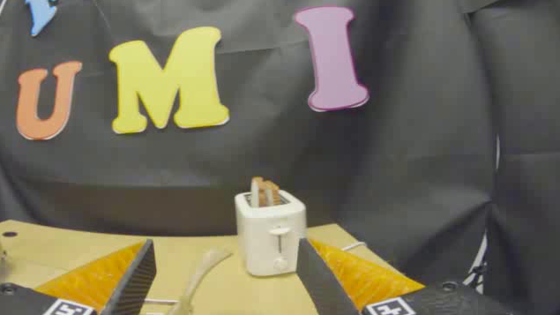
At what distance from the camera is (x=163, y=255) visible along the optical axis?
2.092 feet

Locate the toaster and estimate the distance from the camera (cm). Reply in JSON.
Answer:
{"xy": [271, 231], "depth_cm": 50.7}

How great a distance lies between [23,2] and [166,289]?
1499mm

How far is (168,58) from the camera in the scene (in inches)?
28.47

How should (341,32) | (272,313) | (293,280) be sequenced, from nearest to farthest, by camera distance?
(272,313)
(293,280)
(341,32)

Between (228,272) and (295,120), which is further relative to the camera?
(295,120)

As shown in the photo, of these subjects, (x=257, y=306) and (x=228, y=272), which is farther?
(x=228, y=272)

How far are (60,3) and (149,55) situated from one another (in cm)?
60.0

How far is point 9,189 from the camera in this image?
780 millimetres

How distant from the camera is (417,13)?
64.0 cm

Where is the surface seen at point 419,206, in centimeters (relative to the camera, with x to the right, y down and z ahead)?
(39.0, 15.3, 72.7)

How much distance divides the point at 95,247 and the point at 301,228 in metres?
0.563

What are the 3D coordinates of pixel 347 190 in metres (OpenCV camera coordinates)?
(0.187, 0.100, 0.773)

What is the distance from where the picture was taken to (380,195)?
748mm

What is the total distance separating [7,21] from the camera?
75.5 cm

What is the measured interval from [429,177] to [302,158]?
0.358 m

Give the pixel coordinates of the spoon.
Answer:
[189,297]

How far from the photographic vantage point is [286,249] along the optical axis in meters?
0.510

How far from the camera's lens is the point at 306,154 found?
2.433 feet
